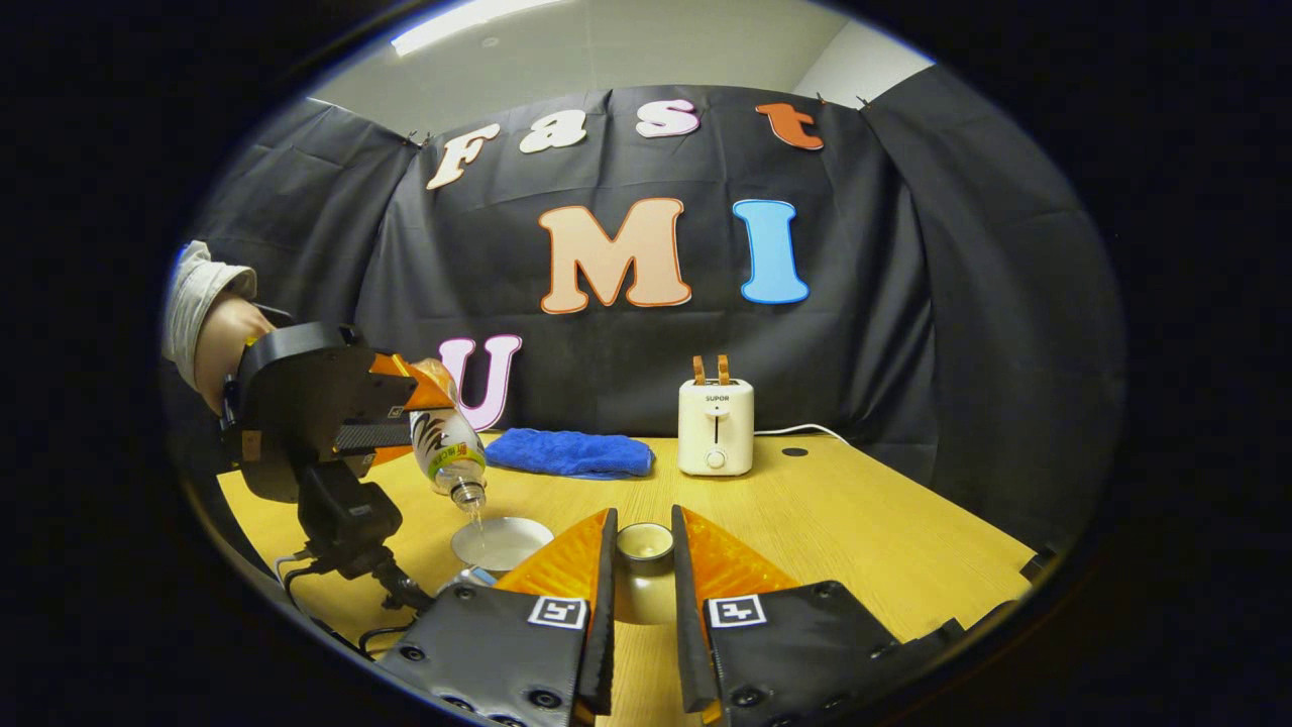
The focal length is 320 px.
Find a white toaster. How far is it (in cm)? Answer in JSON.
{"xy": [716, 429], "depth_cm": 50.5}
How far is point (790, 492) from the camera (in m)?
0.43
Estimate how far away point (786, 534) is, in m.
0.30
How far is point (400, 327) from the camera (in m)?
0.97
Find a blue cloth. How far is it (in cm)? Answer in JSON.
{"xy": [568, 450], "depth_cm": 60.1}
